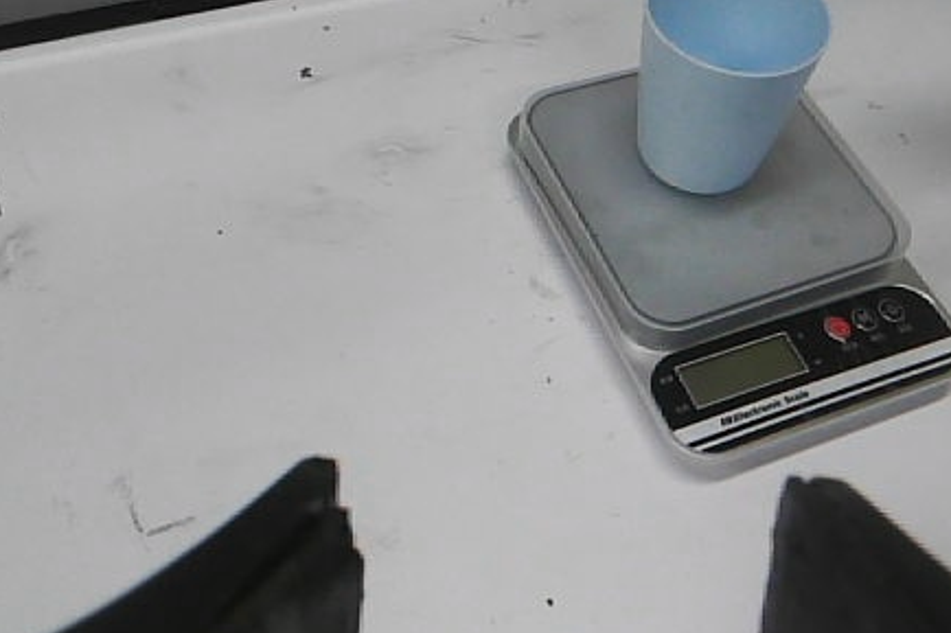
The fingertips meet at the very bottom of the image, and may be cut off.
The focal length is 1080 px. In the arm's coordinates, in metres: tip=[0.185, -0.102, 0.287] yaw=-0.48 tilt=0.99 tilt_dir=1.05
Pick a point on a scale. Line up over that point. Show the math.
Scale: at (805, 355)
Spot straight below the gripper: below the image
Offset right in the image ≈ 0.117 m
Offset up in the image ≈ 0.209 m
Image right, in the arm's axes = (cos(yaw), sin(yaw)) = (cos(-0.48), sin(-0.48)) = (0.887, -0.462)
Image up, in the arm's axes = (-sin(yaw), cos(yaw)) = (0.462, 0.887)
Move = offset right * image right + offset up * image up = 0.117 * (0.887, -0.462) + 0.209 * (0.462, 0.887) = (0.200, 0.131) m
New position = tip + move = (0.185, -0.102) + (0.200, 0.131) = (0.385, 0.029) m
Length of the move = sqrt(0.200^2 + 0.131^2) = 0.239 m
Lined up before moving (within 0.02 m)? 0.239 >= 0.02, so no
